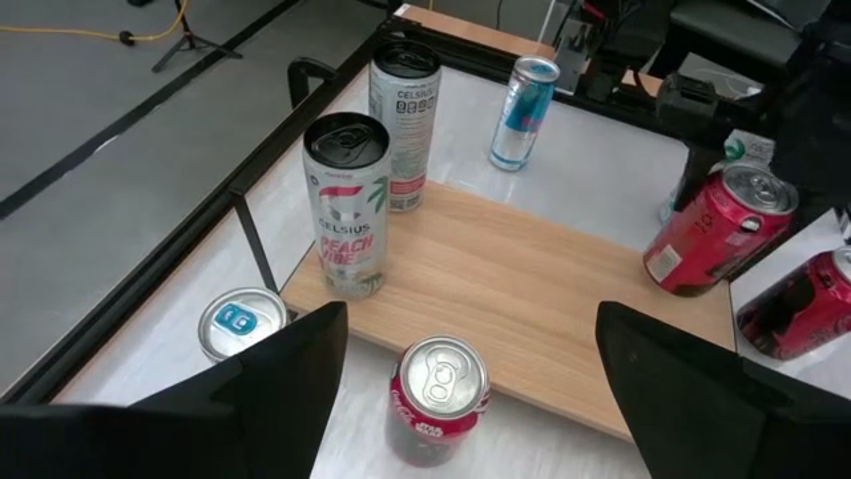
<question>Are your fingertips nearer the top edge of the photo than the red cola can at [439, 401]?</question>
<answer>Yes.</answer>
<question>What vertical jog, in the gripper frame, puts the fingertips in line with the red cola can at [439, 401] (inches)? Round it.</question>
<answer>Go 5 in down.</answer>
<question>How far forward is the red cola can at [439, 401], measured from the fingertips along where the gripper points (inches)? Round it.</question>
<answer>4 in more.</answer>
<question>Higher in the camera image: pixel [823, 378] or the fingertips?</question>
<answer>The fingertips are higher in the camera image.</answer>
